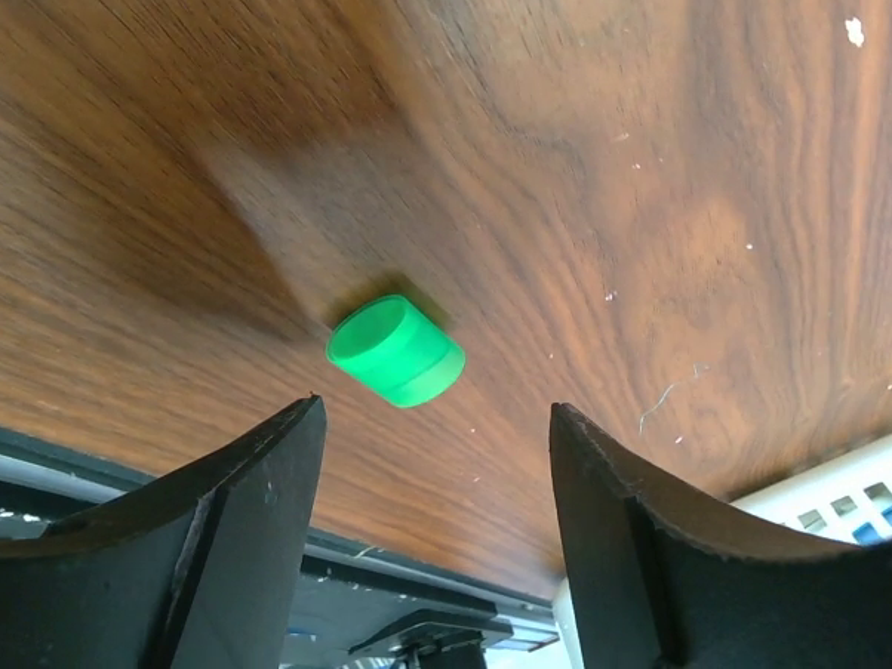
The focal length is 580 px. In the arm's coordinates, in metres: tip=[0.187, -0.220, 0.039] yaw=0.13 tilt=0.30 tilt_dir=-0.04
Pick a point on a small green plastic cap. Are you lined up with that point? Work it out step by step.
Small green plastic cap: pixel (396, 350)
Spot straight below the gripper: (421, 374)
Gap right in the picture ≈ -0.006 m
Gap up in the picture ≈ 0.012 m
Picture right, in the arm's axes = (cos(yaw), sin(yaw)) = (cos(0.13), sin(0.13)) = (0.992, 0.130)
Picture up, in the arm's axes = (-sin(yaw), cos(yaw)) = (-0.130, 0.992)
Move = gap right × picture right + gap up × picture up = -0.006 × (0.992, 0.130) + 0.012 × (-0.130, 0.992) = (-0.008, 0.011) m
New position = tip + move = (0.187, -0.220) + (-0.008, 0.011) = (0.179, -0.209) m
Length of the move = √((-0.008)² + 0.011²) = 0.014 m
Lined up (within 0.02 m)? 0.014 < 0.02, so yes
